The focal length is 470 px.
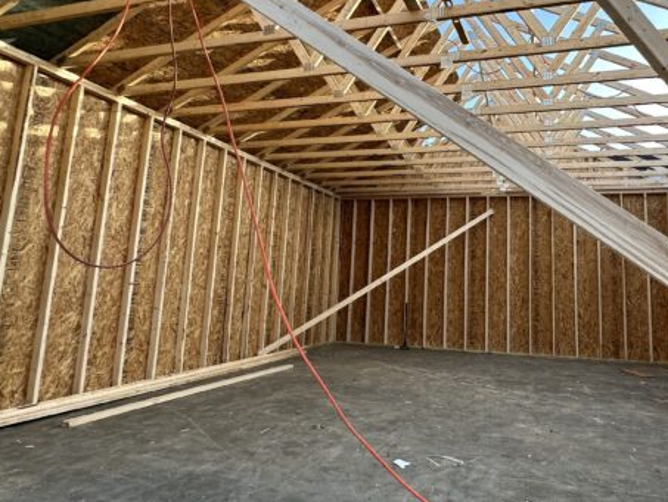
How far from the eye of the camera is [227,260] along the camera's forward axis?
8.18 metres

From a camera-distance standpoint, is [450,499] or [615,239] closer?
[615,239]

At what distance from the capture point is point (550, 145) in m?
5.96

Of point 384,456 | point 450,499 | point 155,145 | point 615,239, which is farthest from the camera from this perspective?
point 155,145

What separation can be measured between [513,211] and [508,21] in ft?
15.9

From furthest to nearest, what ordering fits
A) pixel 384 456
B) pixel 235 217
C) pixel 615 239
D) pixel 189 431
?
1. pixel 235 217
2. pixel 189 431
3. pixel 384 456
4. pixel 615 239

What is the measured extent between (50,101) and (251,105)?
1.97 m

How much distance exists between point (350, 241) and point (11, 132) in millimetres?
7237

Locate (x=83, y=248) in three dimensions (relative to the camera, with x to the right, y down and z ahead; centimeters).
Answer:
(-268, -6, 595)

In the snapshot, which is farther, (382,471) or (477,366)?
(477,366)

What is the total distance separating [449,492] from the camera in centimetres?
300

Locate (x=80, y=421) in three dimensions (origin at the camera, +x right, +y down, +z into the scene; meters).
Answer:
(-2.18, 1.50, 4.89)

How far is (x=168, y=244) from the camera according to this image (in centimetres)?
699

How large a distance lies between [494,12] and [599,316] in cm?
742

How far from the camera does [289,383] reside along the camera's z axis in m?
6.58

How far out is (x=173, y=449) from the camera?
4043 millimetres

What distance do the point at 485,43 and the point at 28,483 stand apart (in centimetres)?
690

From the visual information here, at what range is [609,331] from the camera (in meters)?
8.67

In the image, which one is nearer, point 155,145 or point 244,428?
point 244,428

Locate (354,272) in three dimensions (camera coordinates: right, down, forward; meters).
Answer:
(0.60, 0.47, 11.28)

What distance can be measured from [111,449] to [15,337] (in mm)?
1960

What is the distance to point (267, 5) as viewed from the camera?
1.90 meters

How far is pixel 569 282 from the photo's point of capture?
906cm
